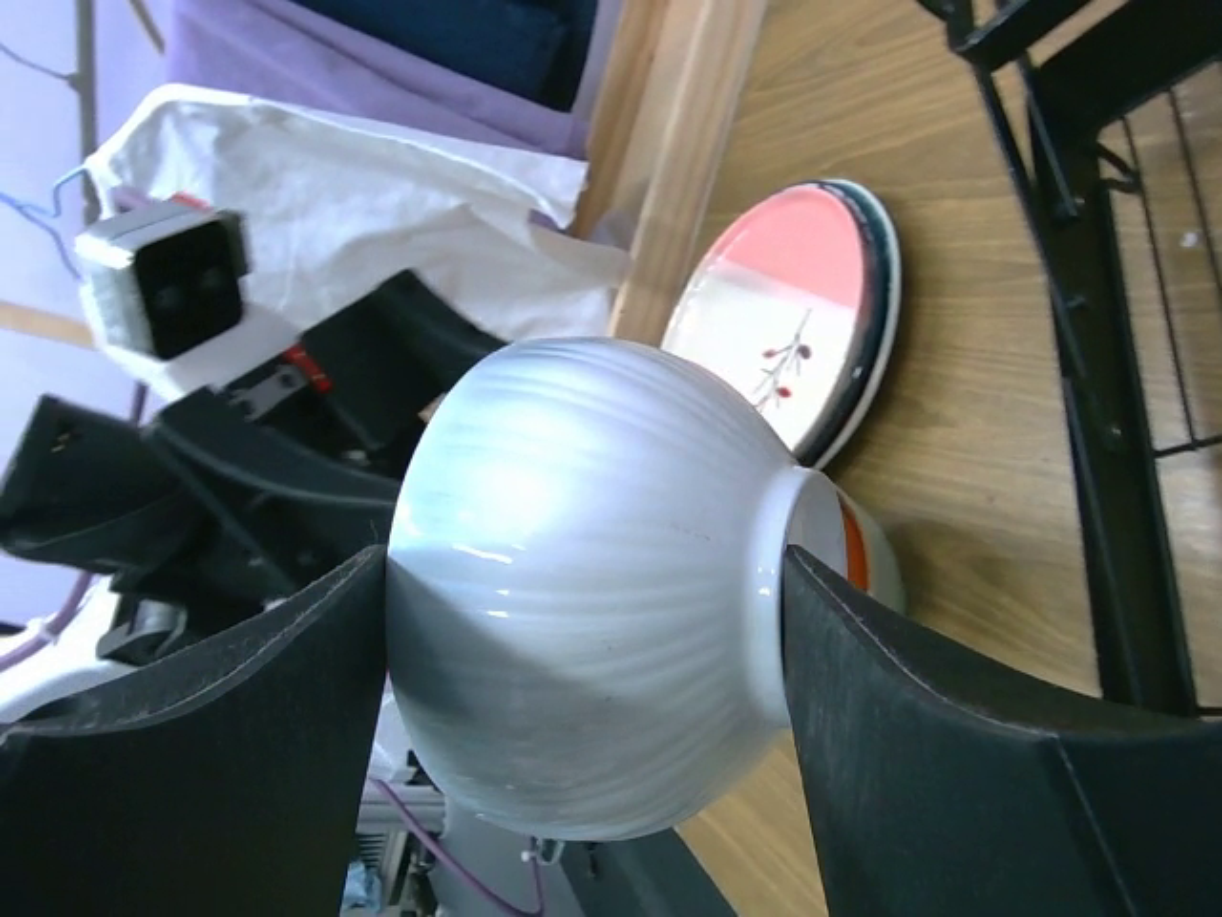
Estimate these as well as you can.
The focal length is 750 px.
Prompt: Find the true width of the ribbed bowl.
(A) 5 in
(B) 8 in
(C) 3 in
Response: C

